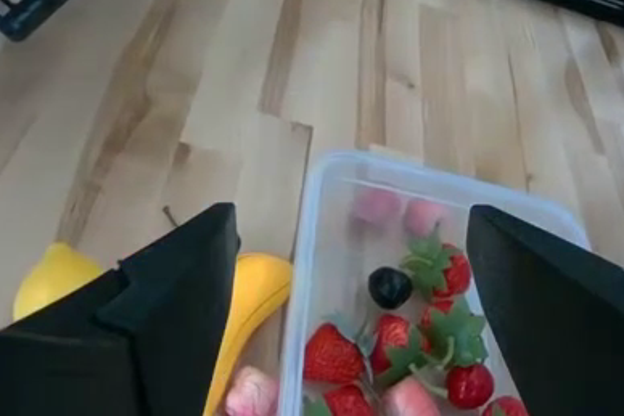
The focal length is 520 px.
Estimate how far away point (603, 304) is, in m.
0.065
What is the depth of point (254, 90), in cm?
39.0
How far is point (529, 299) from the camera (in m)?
0.082
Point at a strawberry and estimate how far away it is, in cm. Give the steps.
Pixel: (332, 363)
Endpoints: (334, 326), (334, 383)
Apparent span = 383 - 326 = 57 px
Real span ≈ 2.6 cm
Depth = focal length · real span / apparent span = 520 · 2.6 / 57 = 23.7 cm
